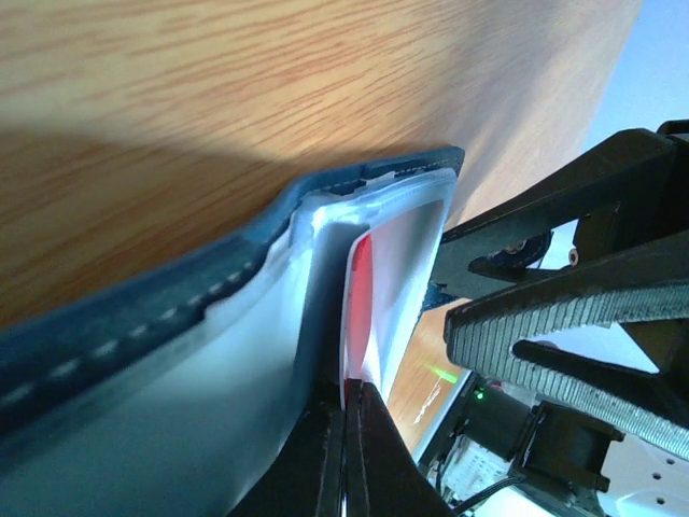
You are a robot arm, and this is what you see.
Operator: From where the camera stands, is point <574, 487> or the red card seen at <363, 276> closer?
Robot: the red card seen at <363, 276>
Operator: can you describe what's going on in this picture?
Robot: a close-up shows a dark blue stitched wallet-like item with clear plastic sleeves lying on a wood-grain surface. black gripper tips are at a red and white card in one of the sleeves. another black gripper with a ribbed grey pad and some robot hardware show on the right.
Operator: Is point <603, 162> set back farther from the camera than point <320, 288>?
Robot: Yes.
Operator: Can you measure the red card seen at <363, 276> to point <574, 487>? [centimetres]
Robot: Close to 39.7 cm.
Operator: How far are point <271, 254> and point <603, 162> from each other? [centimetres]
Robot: Roughly 11.1 cm in a straight line.
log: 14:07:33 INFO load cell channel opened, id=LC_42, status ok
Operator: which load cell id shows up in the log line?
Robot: the load cell id in the log is LC_42.
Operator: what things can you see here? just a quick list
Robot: blue wallet-like holder, plastic sleeves, card, black grippers, wooden surface
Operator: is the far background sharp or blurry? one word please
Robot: blurry
